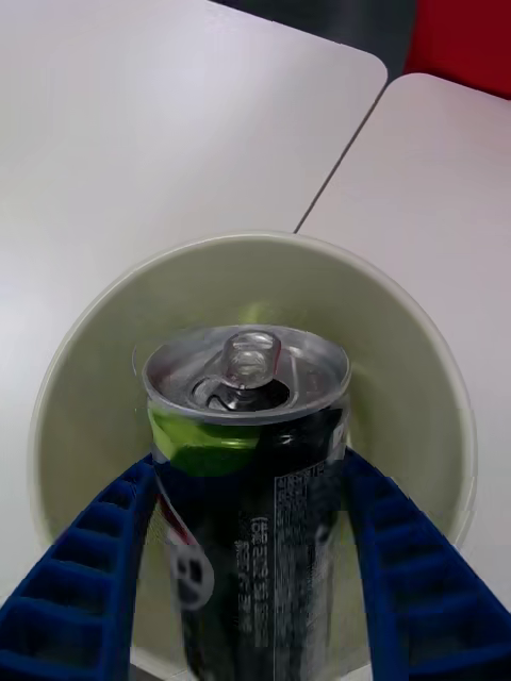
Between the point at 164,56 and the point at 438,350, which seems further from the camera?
the point at 164,56

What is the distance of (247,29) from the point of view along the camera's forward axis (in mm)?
574

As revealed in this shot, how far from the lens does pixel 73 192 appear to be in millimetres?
522

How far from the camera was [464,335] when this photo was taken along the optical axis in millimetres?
417

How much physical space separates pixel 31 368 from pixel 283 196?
1.134 ft

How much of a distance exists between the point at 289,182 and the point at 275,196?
0.025m

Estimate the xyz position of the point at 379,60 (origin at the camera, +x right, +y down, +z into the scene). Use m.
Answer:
(0.162, -0.366, 0.536)

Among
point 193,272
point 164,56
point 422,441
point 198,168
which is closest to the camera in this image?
point 422,441

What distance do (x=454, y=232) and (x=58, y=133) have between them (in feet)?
1.683

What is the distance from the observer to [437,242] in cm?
45.0

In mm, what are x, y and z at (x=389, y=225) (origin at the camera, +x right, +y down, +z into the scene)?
(150, -131, 463)

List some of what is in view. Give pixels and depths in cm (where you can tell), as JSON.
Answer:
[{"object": "can", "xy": [246, 480]}, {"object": "green bin", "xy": [427, 351], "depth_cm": 19.9}]

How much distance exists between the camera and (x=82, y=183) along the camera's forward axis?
0.524 metres

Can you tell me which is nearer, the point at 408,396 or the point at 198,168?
the point at 408,396

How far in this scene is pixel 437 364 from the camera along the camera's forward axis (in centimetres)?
19.4

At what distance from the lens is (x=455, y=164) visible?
475mm

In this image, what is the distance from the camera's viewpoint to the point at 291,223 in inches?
18.74

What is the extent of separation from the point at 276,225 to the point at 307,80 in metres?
0.217
